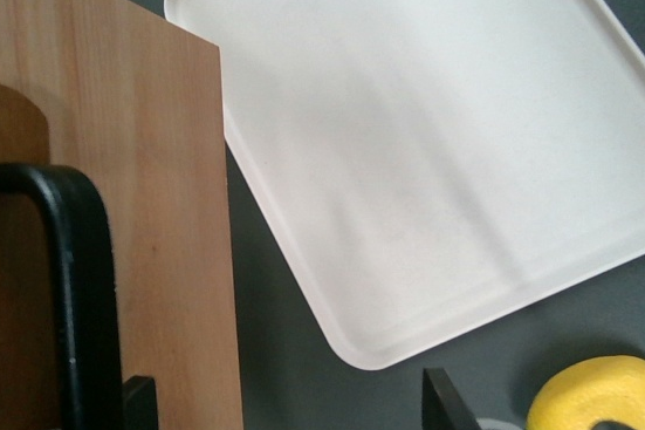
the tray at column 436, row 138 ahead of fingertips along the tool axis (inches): 7.0
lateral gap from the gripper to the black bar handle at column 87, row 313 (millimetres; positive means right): -40
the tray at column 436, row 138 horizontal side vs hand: right
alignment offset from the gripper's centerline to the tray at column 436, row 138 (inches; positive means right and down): [3.8, -3.5]
